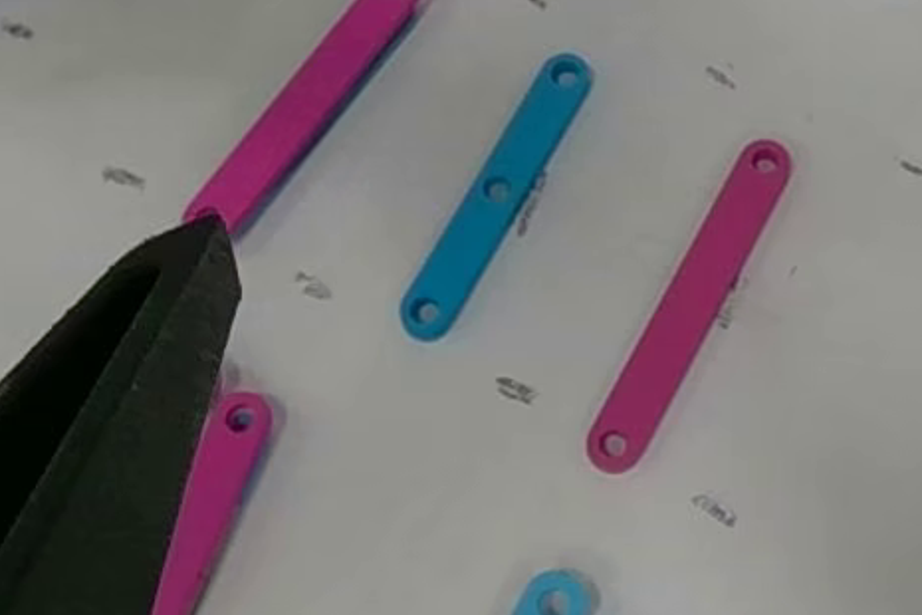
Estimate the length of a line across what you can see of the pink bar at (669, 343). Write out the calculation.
Physical span ≈ 12.9 cm
Opposite edges: (603, 468), (777, 143)
Apparent span = √((777 − 603)² + (468 − 143)²) = 369 px
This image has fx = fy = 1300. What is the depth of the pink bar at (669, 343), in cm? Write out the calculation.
Depth = focal length × physical span ÷ apparent span = 1300 × 12.9 ÷ 369 = 45.4 cm
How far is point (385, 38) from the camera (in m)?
0.476
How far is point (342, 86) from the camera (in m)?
0.469
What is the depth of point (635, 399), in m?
0.420
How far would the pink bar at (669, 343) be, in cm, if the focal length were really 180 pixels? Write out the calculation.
Depth = focal length × physical span ÷ apparent span = 180 × 12.9 ÷ 369 = 6.3 cm
